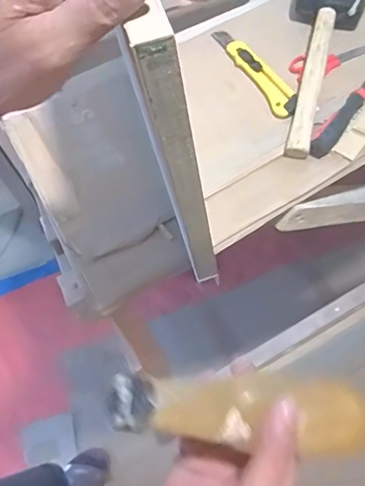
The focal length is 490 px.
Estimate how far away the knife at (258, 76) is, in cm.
65.1
